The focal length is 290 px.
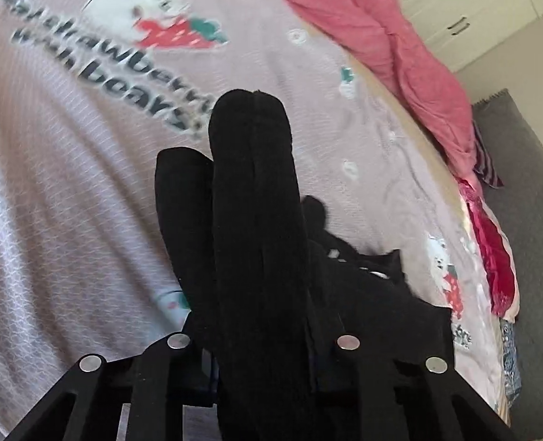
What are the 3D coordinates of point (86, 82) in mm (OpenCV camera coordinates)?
(-126, -94, 153)

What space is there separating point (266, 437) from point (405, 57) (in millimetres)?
1004

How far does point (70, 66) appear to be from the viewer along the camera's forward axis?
0.483ft

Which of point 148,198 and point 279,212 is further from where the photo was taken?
point 148,198

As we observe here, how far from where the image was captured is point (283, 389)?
0.238 ft

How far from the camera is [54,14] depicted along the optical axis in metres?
0.145

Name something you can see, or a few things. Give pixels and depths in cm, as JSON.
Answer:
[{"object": "lilac printed sheet", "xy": [49, 152], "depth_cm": 12.4}, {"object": "small black garment", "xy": [257, 218], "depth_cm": 9.2}]

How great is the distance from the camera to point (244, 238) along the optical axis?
0.292 feet

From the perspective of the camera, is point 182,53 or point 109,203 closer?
point 109,203

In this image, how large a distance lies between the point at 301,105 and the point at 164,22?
0.174 meters

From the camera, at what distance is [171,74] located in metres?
0.203

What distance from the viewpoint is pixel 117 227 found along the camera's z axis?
142mm

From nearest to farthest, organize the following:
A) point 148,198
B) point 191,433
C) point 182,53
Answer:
point 191,433 < point 148,198 < point 182,53

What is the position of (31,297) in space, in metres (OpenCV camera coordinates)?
(-0.107, 0.035, 0.095)

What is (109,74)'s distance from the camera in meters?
0.168

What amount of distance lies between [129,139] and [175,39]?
129 millimetres

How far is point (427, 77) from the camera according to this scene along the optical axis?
83.6 centimetres

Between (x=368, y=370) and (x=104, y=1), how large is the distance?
0.325 meters
